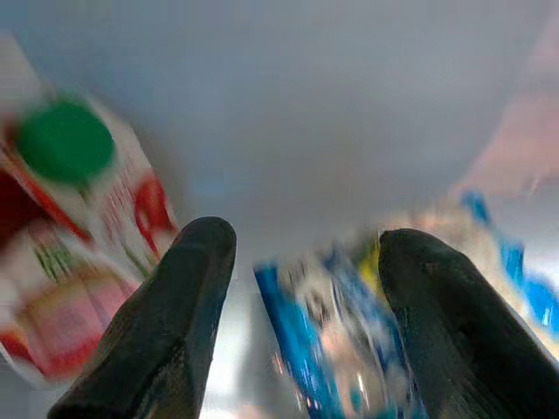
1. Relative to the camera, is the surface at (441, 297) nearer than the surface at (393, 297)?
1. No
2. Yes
2
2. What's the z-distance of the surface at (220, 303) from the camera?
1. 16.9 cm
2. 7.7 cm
2
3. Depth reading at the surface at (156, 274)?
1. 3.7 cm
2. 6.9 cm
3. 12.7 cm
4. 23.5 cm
2
